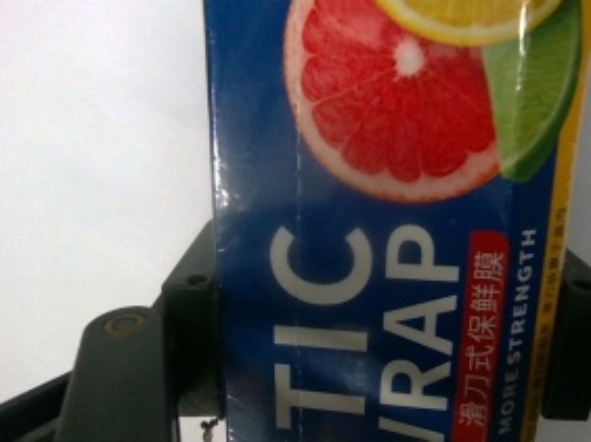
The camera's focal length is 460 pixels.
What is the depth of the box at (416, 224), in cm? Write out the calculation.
Physical size ≈ 5.1 cm
Edges: (216, 224), (564, 224)
Size in pixels = 564 − 216 = 348 px
Depth = focal length × physical size ÷ size in pixels = 460 × 5.1 ÷ 348 = 6.7 cm
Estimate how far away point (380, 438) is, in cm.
7.4
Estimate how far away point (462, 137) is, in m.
0.062
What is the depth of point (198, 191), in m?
0.137
